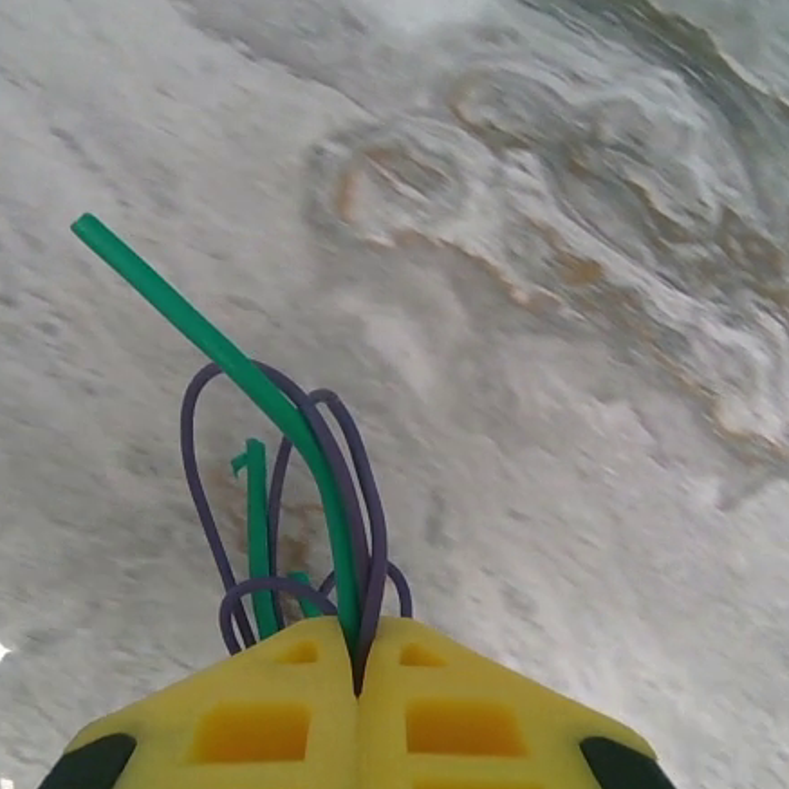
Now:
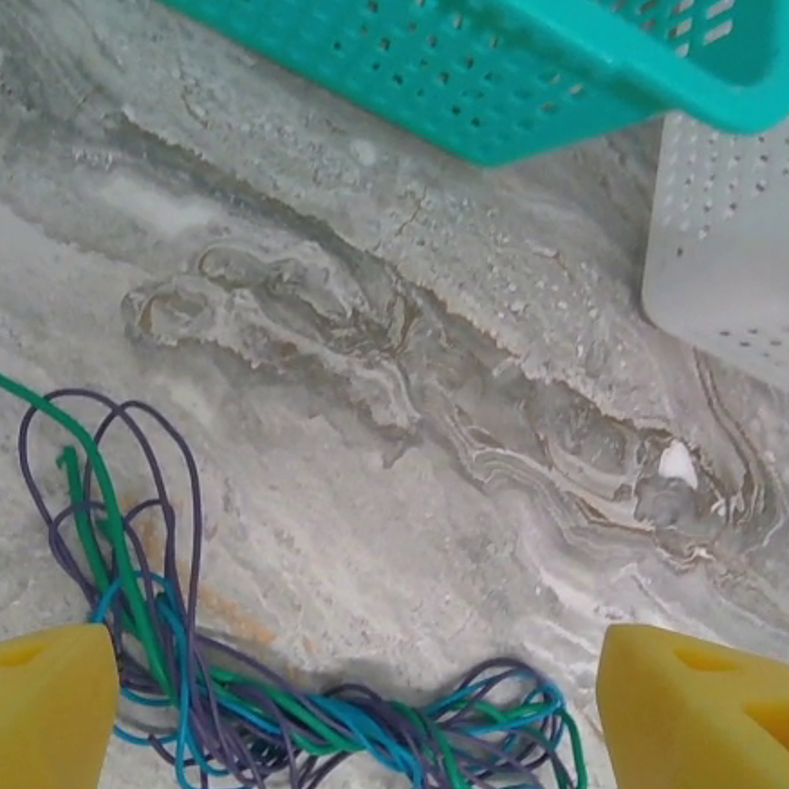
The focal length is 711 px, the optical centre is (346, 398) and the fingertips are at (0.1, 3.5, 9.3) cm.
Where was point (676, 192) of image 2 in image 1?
out of view
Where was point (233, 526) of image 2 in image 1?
[436, 569]
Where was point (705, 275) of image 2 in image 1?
out of view
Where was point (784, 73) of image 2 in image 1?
out of view
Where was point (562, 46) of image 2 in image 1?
out of view
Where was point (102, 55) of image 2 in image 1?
out of view
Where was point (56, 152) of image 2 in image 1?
out of view
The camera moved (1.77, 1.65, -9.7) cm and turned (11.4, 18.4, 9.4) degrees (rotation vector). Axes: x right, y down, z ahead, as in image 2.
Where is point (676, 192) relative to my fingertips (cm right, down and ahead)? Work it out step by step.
In image 1: out of view, so can't triangulate
Estimated depth ≈ 28.8 cm
Right of the camera = (x - centre x) × depth / focal length = (676 - 346) × 28.8 / 711 = 13.4 cm
Down from the camera = (y - centre y) × depth / focal length = (192 - 398) × 28.8 / 711 = -8.3 cm
From the fingertips = (right, down, depth) - fingertips = (13.4, -8.3, 28.8) - (0.1, 3.5, 9.3) = (13.3, -11.8, 19.5) cm
Between the fingers? no
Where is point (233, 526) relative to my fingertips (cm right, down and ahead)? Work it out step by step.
In image 1: (436, 569)
Lens distortion: small
With the camera's turn undone = (436, 569) rotated by (-11.4, -18.4, -9.4) degrees = (245, 731)
Parallax in y = 731 - 526 = 205 px
Pixels from centre = 731 - 398 = 333 px
Depth = (focal length × move down - pixels from centre × move ahead) / parallax = (711 × 1.65 - 333 × (-9.7)) / 205 = (1173.15 - (-3230.1)) / 205 = 4403.25 / 205 = 21.5 cm
Right of the camera = (x - centre x) × depth / focal length = (233 - 346) × 21.5 / 711 = -3.4 cm
Down from the camera = (y - centre y) × depth / focal length = (526 - 398) × 21.5 / 711 = 3.9 cm
From the fingertips = (right, down, depth) - fingertips = (-3.4, 3.9, 21.5) - (0.1, 3.5, 9.3) = (-3.5, 0.4, 12.2) cm
Between the fingers? no
